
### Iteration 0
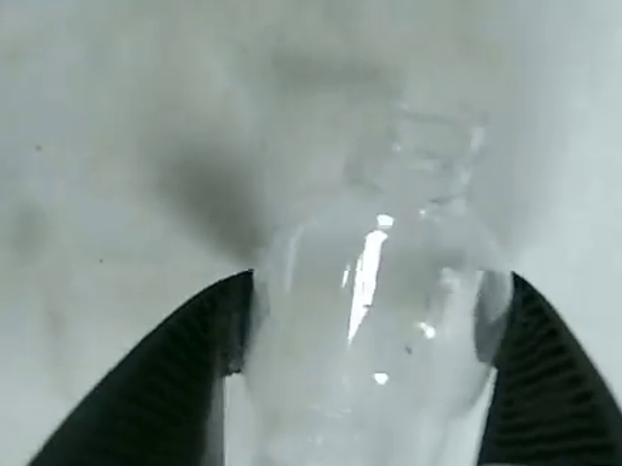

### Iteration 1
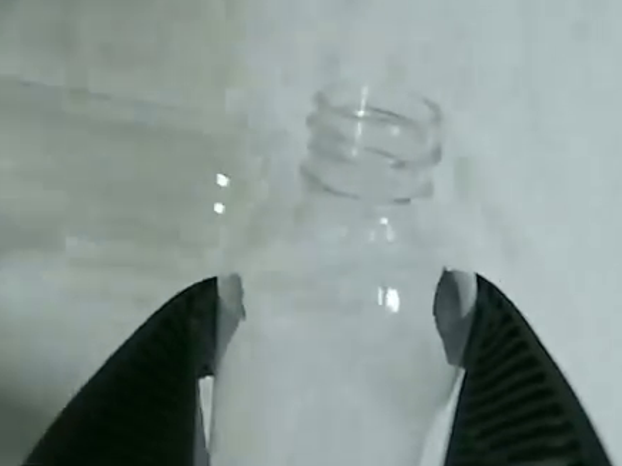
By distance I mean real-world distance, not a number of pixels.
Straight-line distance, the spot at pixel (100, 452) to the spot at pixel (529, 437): 59 mm.
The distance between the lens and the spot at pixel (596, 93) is 210 mm.
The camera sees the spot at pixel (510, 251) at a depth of 227 mm.
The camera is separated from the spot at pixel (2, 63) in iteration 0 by 122 mm.

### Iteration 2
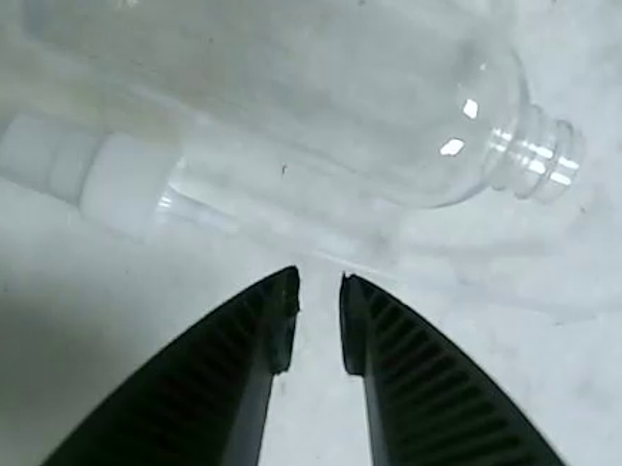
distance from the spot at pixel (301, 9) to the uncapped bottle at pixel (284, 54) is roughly 12 mm

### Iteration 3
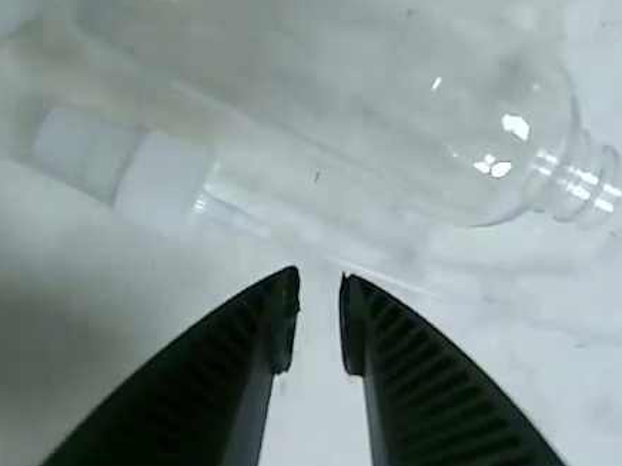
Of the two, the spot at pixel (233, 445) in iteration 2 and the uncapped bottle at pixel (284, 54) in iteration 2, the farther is the uncapped bottle at pixel (284, 54) in iteration 2.
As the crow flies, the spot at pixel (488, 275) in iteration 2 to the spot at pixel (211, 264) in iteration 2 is 78 mm.
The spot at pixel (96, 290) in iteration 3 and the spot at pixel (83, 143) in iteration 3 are 40 mm apart.
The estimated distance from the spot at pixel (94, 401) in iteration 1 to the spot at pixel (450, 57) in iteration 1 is 157 mm.
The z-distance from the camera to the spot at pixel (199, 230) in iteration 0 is 134 mm.
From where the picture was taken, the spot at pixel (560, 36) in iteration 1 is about 204 mm away.
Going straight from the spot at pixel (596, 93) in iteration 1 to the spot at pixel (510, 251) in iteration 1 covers 61 mm.
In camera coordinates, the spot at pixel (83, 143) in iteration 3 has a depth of 166 mm.
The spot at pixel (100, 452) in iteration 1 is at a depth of 89 mm.
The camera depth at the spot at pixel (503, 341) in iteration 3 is 184 mm.
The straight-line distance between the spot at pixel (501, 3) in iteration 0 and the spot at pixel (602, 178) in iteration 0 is 40 mm.
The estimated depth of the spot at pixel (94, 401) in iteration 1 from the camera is 98 mm.
